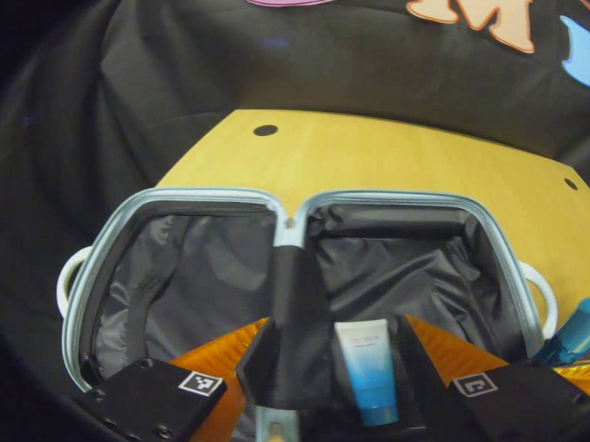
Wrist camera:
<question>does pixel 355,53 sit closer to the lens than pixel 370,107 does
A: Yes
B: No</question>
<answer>A</answer>
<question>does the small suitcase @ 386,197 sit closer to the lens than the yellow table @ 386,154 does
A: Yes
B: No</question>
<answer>A</answer>
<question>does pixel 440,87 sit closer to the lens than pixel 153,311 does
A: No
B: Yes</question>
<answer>A</answer>
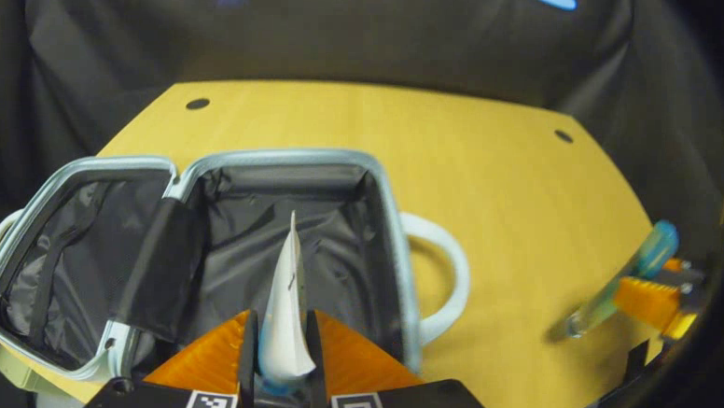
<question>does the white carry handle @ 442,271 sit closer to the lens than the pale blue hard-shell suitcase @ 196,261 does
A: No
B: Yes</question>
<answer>A</answer>
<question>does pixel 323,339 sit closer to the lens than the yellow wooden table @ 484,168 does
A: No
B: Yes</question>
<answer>B</answer>
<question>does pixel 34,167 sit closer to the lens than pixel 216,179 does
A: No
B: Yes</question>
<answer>A</answer>
